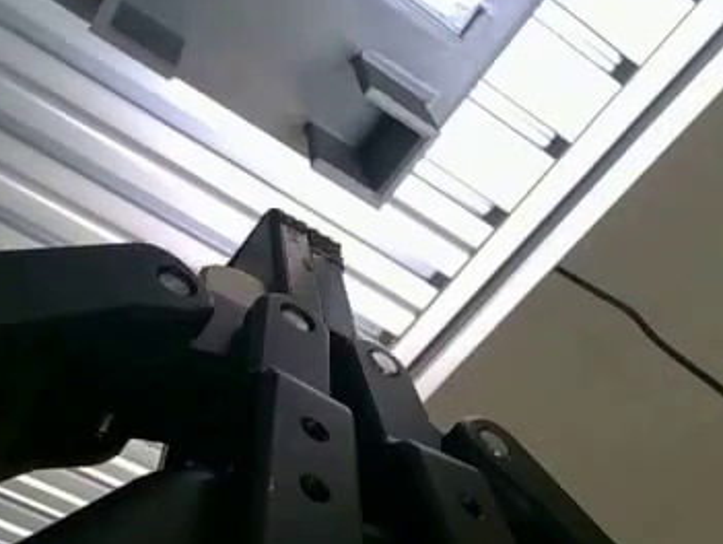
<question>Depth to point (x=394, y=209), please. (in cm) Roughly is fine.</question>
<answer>37cm</answer>
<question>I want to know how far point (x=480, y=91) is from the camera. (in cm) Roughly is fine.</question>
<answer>35cm</answer>
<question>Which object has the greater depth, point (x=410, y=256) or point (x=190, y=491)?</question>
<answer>point (x=410, y=256)</answer>
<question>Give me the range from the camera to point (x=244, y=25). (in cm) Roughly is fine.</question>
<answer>31cm</answer>
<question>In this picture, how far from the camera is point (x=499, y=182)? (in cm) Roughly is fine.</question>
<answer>37cm</answer>
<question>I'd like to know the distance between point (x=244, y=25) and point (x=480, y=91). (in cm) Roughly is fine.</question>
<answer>10cm</answer>
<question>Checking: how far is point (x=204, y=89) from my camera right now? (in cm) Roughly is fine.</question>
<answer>33cm</answer>
